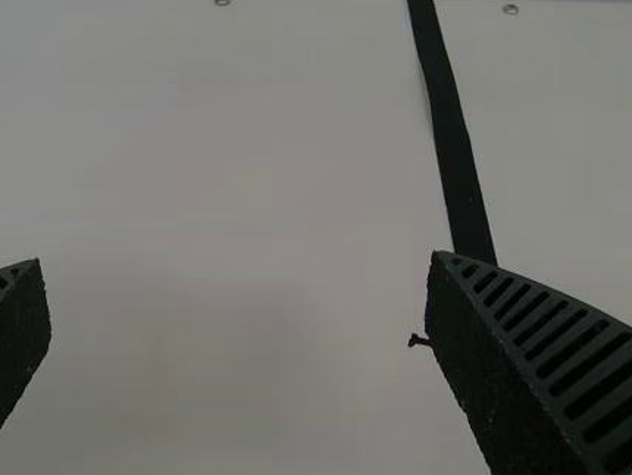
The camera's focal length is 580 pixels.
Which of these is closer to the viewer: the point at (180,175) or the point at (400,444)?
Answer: point at (400,444)
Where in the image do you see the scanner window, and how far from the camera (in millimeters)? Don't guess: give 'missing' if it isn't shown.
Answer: missing
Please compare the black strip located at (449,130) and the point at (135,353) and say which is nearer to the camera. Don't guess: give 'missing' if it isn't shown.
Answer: point at (135,353)
